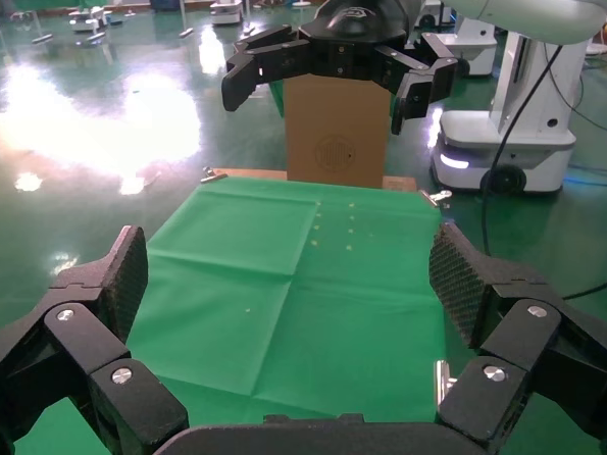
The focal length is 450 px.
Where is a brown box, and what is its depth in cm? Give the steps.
Position in the image: (338, 108)
Opposite edges: (285, 126), (388, 135)
Apparent size = sqrt((388 - 285)^2 + (135 - 126)^2) = 103 px
Physical size ≈ 40.7 cm
Distance = focal length * physical size / apparent size = 450 * 40.7 / 103 = 177.8 cm
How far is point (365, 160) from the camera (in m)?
1.803
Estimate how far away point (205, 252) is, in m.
0.885
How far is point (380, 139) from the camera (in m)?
1.744
